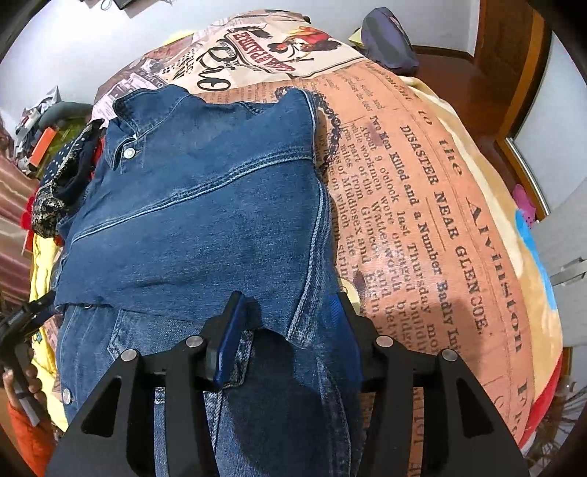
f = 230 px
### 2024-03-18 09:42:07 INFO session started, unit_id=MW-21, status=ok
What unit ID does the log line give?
MW-21

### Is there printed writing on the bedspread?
Yes, the bedspread has lines of printed writing on it.

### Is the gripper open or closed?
The gripper is open, with its two fingers apart.

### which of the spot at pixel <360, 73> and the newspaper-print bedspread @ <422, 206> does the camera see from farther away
My answer is the spot at pixel <360, 73>.

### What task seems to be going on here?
Folding or arranging clothes

